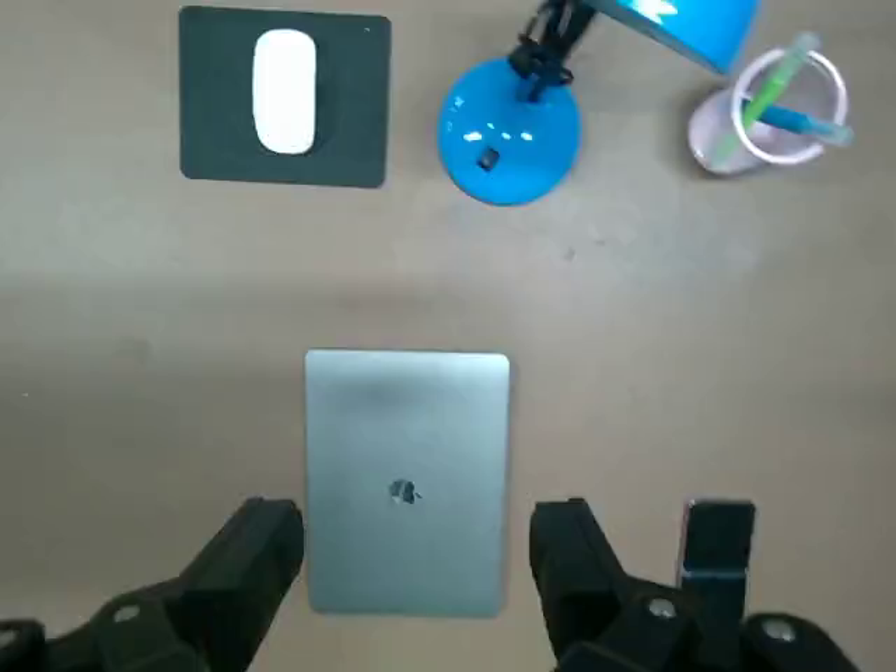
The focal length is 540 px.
10 centimeters: is the white mouse wider than that? (Y/N)
N
What's your best estimate of how long the white mouse is? Answer in cm. Roughly is fine.
11
Which of the black phone and the white mouse is at the front, depth-wise?
white mouse
What's the camera's distance to the closed silver laptop? Answer in cm. Roughly is fine.
58
